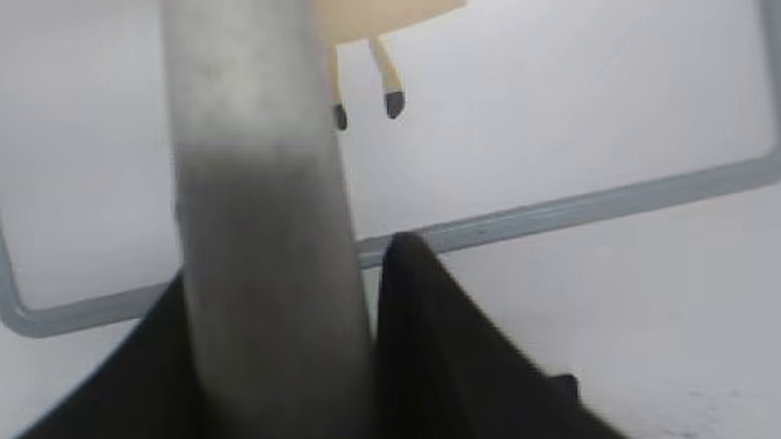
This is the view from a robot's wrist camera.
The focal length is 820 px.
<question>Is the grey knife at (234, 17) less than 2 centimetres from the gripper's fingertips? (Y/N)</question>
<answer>N</answer>
